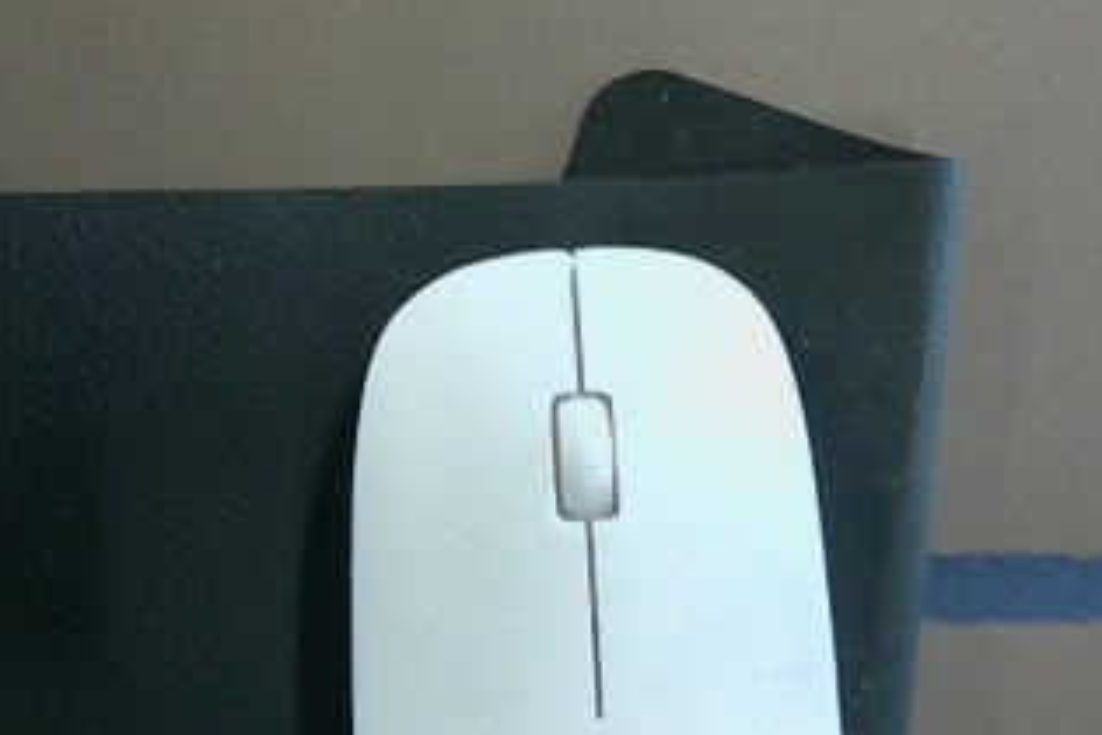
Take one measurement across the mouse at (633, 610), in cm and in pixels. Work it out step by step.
Physical size ≈ 5.8 cm
Edge pixels: (352, 621), (828, 603)
Size in the image = √((828 - 352)² + (621 - 603)²) = 476 px
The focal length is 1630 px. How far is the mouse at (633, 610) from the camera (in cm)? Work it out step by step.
Distance = focal length · physical size / size in the image = 1630 · 5.8 / 476 = 19.9 cm
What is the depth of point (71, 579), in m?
0.205
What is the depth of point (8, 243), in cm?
21.1
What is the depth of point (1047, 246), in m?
0.242
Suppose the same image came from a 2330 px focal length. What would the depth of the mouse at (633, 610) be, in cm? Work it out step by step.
Distance = focal length · physical size / size in the image = 2330 · 5.8 / 476 = 28.4 cm
